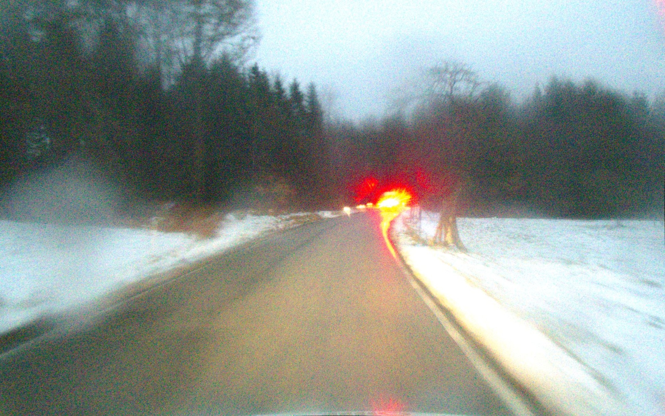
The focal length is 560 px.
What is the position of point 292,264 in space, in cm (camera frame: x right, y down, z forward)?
(-116, 145, 1420)

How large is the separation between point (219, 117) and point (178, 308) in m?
67.9

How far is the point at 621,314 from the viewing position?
9865mm

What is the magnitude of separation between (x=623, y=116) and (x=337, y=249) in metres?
71.9

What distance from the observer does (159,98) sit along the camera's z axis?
59.0 meters

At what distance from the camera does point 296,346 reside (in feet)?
20.6

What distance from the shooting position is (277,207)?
45457mm

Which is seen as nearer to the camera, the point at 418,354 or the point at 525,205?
the point at 418,354

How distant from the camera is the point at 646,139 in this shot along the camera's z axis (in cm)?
7268

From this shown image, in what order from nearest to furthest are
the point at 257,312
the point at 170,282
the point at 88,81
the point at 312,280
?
the point at 257,312 → the point at 312,280 → the point at 170,282 → the point at 88,81

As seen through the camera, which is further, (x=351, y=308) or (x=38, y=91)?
(x=38, y=91)

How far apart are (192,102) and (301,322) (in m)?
55.4

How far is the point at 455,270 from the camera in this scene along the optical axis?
12.6m

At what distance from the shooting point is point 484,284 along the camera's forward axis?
448 inches

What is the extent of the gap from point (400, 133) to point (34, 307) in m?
17.3

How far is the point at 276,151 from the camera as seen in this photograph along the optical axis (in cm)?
7669

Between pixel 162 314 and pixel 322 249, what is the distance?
1018 cm

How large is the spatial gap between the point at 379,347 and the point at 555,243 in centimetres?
2247

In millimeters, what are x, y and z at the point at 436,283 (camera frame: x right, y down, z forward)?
(1943, 1483, 11065)

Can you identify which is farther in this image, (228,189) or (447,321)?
(228,189)

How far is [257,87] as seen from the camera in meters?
76.5

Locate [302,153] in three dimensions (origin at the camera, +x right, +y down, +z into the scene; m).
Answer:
(-4.88, -6.57, 75.96)

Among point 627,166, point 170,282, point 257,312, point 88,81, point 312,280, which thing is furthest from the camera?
point 627,166
